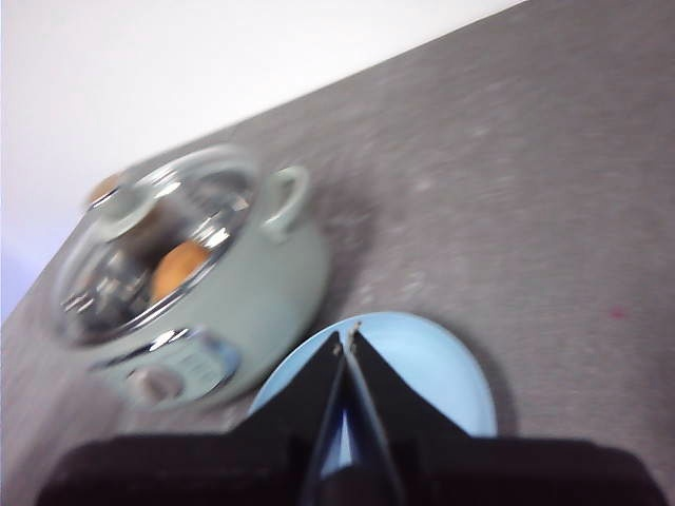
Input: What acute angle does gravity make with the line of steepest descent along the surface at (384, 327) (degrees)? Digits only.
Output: 43
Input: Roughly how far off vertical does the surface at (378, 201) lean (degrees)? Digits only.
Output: 90
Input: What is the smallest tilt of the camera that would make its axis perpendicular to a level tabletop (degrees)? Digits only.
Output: 52
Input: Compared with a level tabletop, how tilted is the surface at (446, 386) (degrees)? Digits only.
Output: 7
